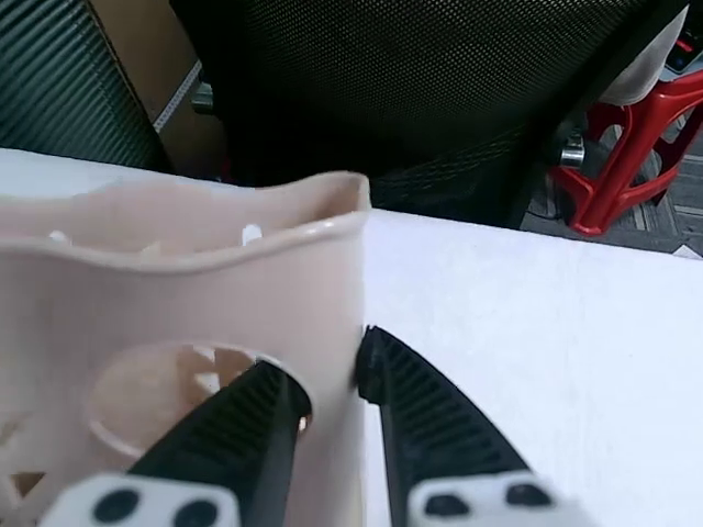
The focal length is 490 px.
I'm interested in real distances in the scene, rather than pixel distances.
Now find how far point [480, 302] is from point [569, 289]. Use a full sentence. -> Point [569, 289] and point [480, 302] sit about 6.6 centimetres from each other.
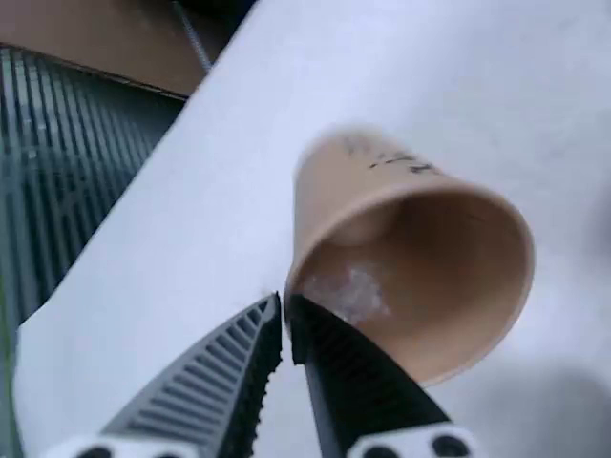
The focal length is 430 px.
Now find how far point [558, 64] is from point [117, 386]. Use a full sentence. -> Point [117, 386] and point [558, 64] sit about 37.4 centimetres from each other.
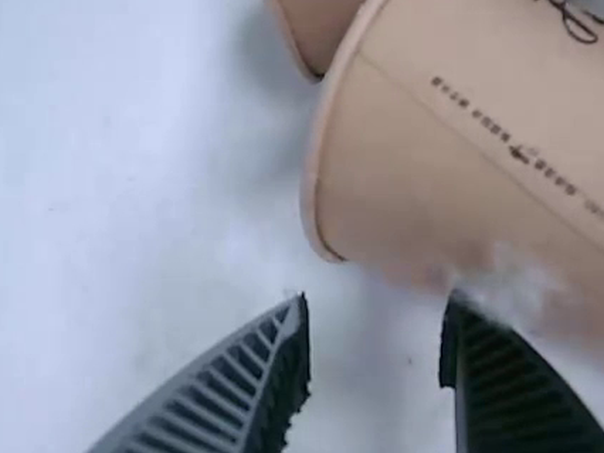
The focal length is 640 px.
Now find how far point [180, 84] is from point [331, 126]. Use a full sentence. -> Point [331, 126] and point [180, 84] sit about 13.9 centimetres from each other.
